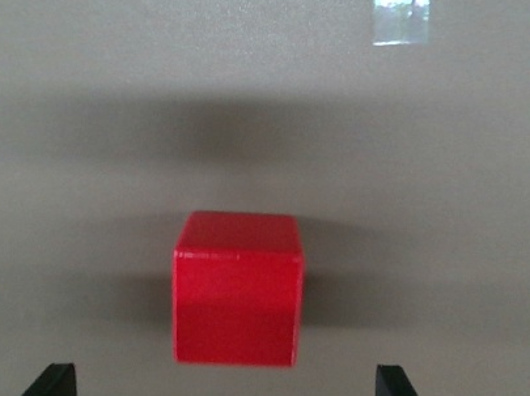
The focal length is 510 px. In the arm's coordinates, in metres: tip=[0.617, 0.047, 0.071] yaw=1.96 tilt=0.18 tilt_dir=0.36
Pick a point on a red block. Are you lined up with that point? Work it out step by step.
Red block: at (238, 263)
Going straight down, the gripper lands at: (233, 321)
Gap right in the image ≈ 0.004 m
Gap up in the image ≈ 0.024 m
Image right, in the arm's axes = (cos(yaw), sin(yaw)) = (cos(1.96), sin(1.96)) = (-0.379, 0.925)
Image up, in the arm's axes = (-sin(yaw), cos(yaw)) = (-0.925, -0.379)
Move = gap right × image right + gap up × image up = 0.004 × (-0.379, 0.925) + 0.024 × (-0.925, -0.379) = (-0.024, -0.005) m
Target = tip + move = (0.617, 0.047) + (-0.024, -0.005) = (0.593, 0.042) m
Distance to move = √((-0.024)² + (-0.005)²) = 0.025 m
Lined up (within 0.02 m)? 0.025 ≥ 0.02, so no
